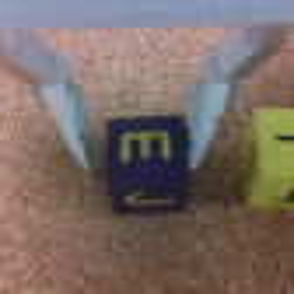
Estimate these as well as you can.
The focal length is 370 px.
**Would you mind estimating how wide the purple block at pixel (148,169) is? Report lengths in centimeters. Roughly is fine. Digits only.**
3

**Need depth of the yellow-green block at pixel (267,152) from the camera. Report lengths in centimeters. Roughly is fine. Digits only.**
15

